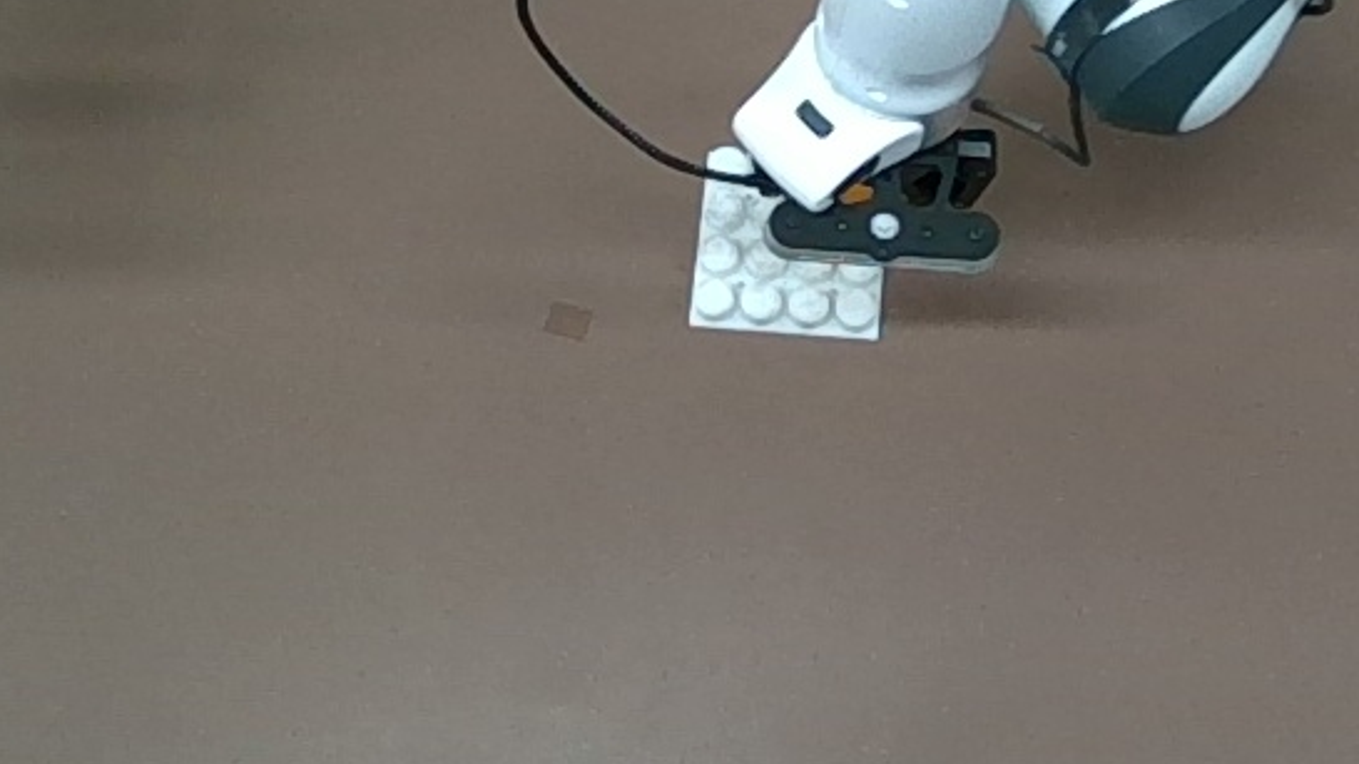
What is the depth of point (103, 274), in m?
1.12
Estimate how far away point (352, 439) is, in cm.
108.5
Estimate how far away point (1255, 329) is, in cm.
111.1
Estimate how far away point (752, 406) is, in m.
1.09
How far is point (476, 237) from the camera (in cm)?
113.1
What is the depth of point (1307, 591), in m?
1.05
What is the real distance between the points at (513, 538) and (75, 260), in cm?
37.1
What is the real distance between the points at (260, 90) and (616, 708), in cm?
51.1
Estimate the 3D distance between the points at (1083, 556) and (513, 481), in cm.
37.8
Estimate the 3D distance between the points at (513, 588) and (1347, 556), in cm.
54.2
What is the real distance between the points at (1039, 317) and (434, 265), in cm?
42.0
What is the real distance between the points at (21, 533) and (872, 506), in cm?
55.9
